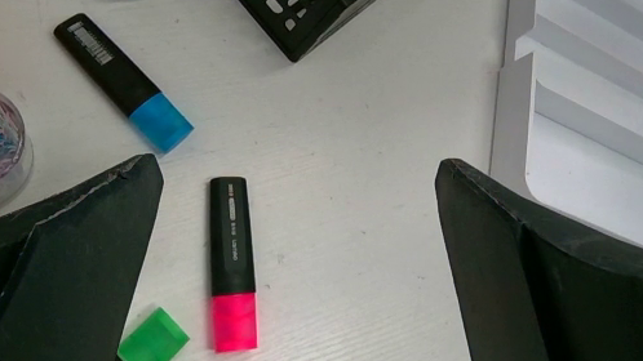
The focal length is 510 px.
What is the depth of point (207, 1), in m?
0.375
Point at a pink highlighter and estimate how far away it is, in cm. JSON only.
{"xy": [230, 235], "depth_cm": 31.4}
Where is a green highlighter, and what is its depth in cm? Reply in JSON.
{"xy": [147, 351], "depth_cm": 27.4}
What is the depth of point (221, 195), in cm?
32.2
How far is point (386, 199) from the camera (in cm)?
38.4
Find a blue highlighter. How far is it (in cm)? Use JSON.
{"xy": [93, 49], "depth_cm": 31.7}
